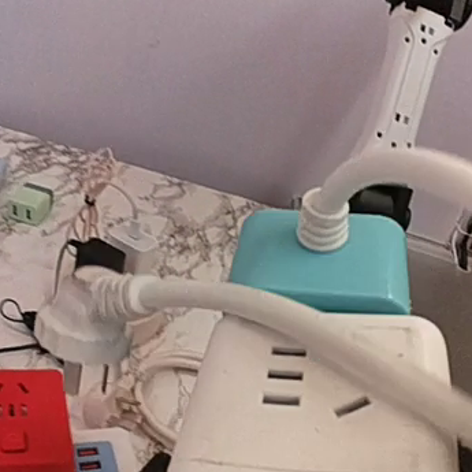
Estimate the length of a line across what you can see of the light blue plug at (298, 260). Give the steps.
Physical span ≈ 4.4 cm
Edges: (235, 257), (406, 267)
Span in pixels = √((406 − 235)² + (267 − 257)²) = 171 px
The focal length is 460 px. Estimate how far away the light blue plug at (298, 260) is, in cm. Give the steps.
Depth = focal length × physical span / span in pixels = 460 × 4.4 / 171 = 11.8 cm
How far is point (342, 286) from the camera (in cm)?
10.9
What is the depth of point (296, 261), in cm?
11.5
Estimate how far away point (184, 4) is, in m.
0.592
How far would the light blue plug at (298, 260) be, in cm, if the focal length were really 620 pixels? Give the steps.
Depth = focal length × physical span / span in pixels = 620 × 4.4 / 171 = 16.0 cm
